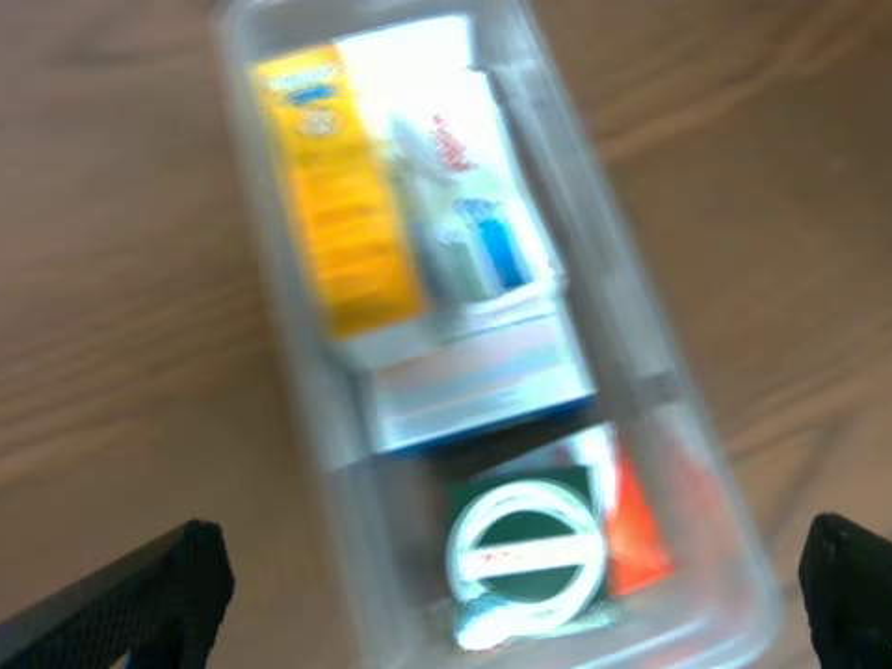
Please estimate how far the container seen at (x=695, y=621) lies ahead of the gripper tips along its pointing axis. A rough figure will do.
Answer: 12 cm
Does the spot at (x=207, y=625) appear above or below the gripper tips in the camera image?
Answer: Below
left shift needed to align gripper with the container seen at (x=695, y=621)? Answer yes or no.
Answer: No
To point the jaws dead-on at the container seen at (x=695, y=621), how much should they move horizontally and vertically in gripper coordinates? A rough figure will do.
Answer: Right: 9 cm, down: 17 cm
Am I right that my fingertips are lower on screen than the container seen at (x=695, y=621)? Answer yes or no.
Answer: No
